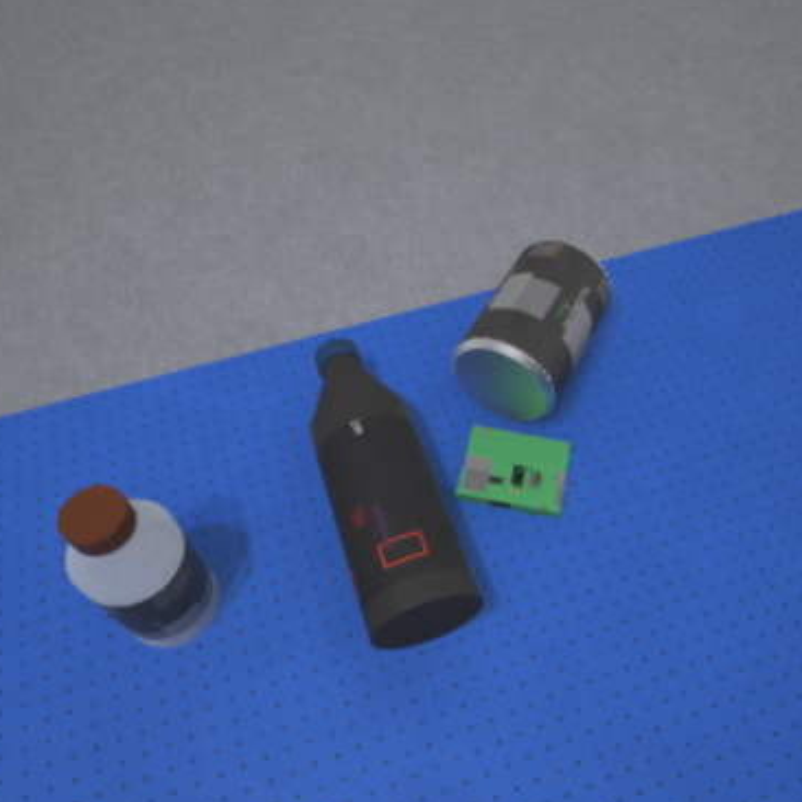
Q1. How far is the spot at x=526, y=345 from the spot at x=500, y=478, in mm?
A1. 87

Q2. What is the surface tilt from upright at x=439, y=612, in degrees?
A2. 0

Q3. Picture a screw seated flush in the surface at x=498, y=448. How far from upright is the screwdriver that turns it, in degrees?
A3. 0

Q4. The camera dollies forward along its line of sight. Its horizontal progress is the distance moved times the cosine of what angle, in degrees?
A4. 54

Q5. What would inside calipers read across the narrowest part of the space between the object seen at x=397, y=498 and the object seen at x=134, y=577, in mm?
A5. 75

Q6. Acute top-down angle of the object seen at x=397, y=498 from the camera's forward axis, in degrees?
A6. 13

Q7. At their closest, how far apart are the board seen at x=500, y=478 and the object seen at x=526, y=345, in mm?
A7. 9

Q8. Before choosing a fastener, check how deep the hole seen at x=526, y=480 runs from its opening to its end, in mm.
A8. 4

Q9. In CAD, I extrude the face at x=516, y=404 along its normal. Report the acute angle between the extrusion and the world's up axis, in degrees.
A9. 90

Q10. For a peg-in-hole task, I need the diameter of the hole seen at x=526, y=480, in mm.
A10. 19

